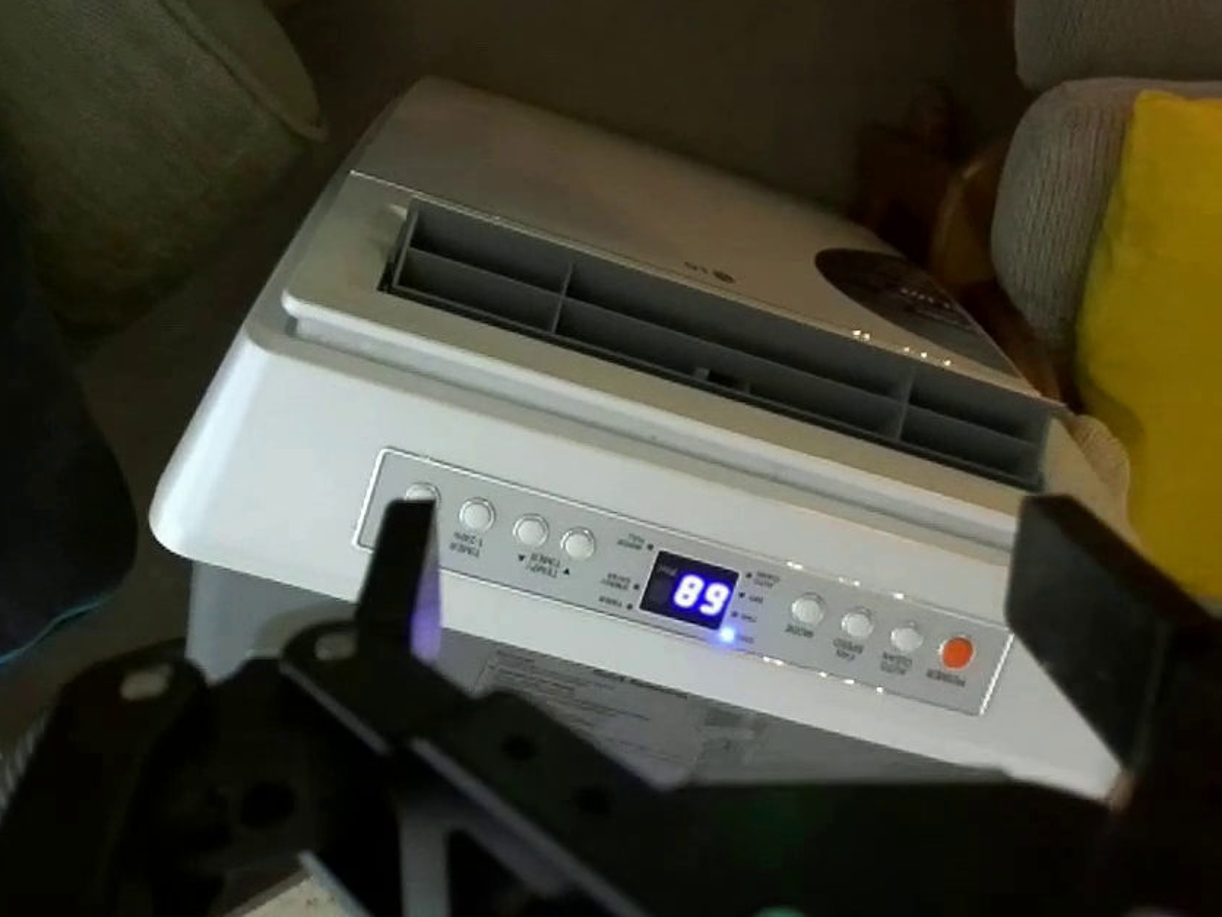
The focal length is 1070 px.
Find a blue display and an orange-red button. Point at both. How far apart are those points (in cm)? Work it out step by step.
Blue display: at (689, 585), depth ≈ 49.4 cm
Orange-red button: at (955, 651), depth ≈ 50.9 cm
Offset across the image ≈ 13.3 cm
Depth offset = 50.9 - 49.4 = 1.5 cm
Total distance = √(offset across the image² + depth offset²) = √(13.3² + 1.5²) = 13.4 cm
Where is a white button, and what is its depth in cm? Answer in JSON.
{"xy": [474, 517], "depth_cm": 48.2}
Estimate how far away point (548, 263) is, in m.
0.532
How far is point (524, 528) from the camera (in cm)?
48.4
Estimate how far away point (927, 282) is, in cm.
83.9
